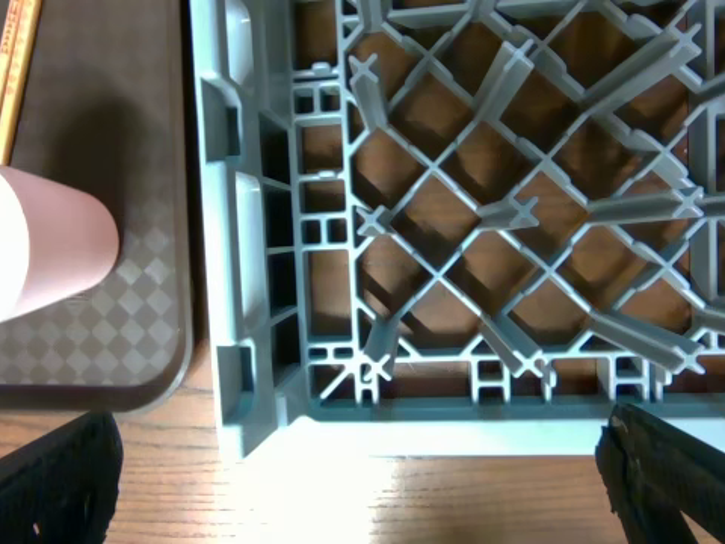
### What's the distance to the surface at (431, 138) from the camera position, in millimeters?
~260 millimeters

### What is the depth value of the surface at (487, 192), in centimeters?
~26.0 centimeters

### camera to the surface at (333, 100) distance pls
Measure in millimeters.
~255 millimeters

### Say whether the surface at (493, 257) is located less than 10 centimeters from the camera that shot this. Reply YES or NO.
NO

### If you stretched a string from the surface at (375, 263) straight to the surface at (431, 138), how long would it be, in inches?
~2.9 inches

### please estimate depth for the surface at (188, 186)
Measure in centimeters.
~27.1 centimeters

